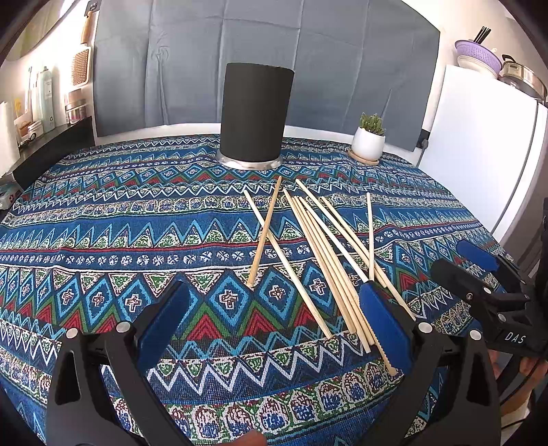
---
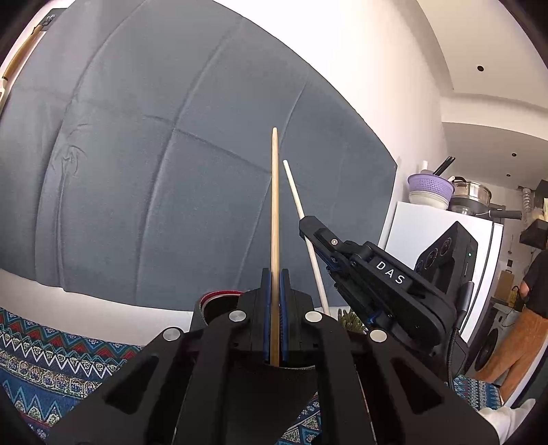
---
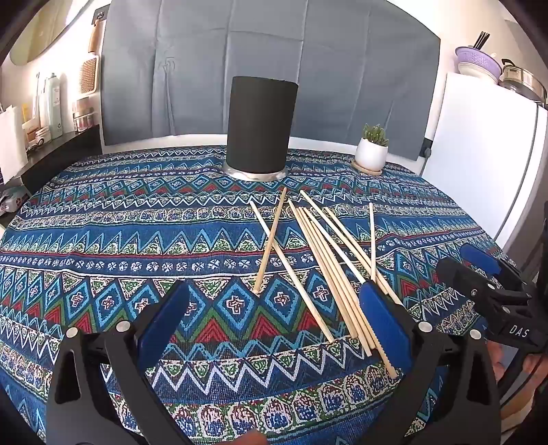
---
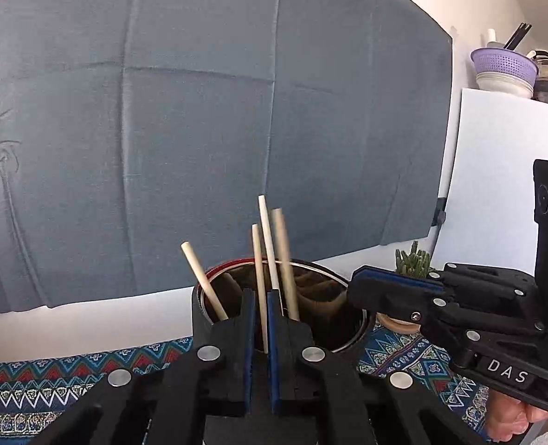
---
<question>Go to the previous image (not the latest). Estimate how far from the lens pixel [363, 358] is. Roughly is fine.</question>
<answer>Approximately 5 inches.</answer>
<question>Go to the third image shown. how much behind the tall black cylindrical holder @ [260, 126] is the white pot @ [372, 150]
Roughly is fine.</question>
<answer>Looks like 6 inches.</answer>
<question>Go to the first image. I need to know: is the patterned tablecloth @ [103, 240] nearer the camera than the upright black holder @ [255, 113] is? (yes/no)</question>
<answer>yes</answer>
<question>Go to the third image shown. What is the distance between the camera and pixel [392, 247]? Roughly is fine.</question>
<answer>I'd estimate 9 inches.</answer>
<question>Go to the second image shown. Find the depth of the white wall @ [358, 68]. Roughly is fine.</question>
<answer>I'd say 21 inches.</answer>
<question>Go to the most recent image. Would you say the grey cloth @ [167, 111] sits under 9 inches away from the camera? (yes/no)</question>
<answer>no</answer>
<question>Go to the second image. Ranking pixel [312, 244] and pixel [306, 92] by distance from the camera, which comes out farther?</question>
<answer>Pixel [306, 92] is further.</answer>
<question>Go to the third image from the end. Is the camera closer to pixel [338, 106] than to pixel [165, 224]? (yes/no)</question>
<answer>no</answer>
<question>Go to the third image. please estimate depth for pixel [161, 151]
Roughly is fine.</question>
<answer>Maybe 16 inches.</answer>
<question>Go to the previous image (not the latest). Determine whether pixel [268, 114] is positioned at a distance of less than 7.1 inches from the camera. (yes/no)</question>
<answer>no</answer>
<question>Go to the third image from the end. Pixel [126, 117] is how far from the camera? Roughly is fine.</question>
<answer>It's roughly 9 inches from the lens.</answer>
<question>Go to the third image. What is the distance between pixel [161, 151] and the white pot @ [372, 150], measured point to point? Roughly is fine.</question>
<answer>It comes to 19 inches.</answer>
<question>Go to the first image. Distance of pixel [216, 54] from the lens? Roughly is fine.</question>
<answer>About 16 inches from the camera.</answer>
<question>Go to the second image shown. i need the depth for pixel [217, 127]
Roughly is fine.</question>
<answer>It's about 13 inches away.</answer>
